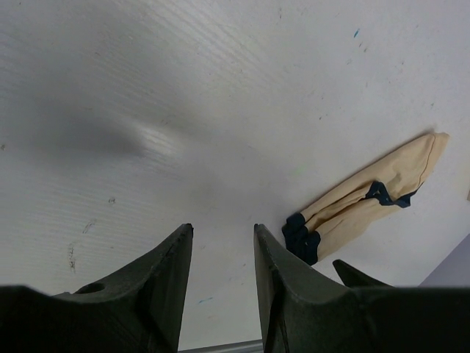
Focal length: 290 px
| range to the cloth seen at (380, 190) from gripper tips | 0.214 metres |
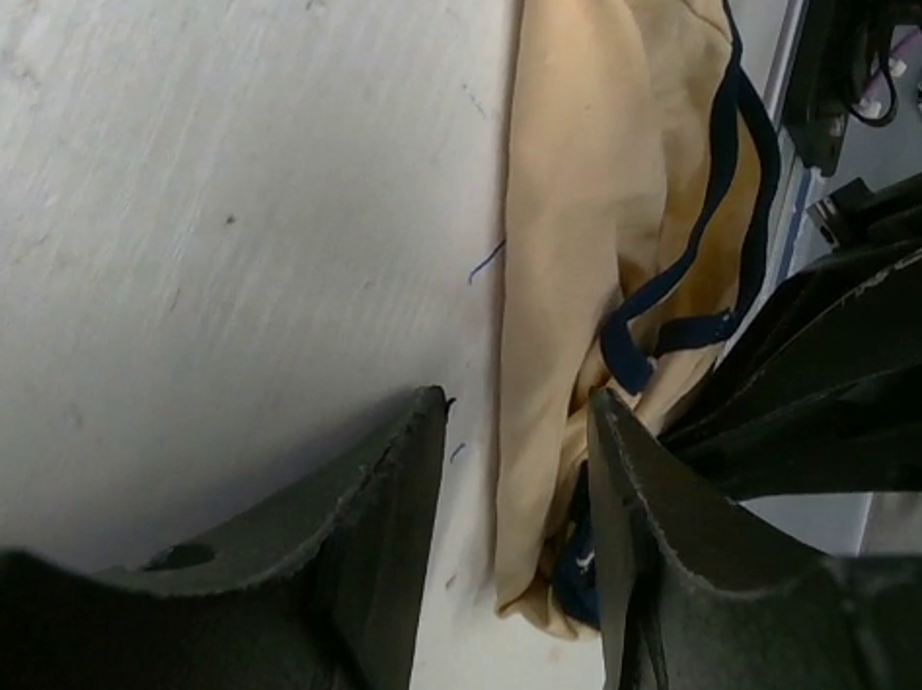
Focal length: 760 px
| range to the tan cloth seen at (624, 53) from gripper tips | 0.076 metres |
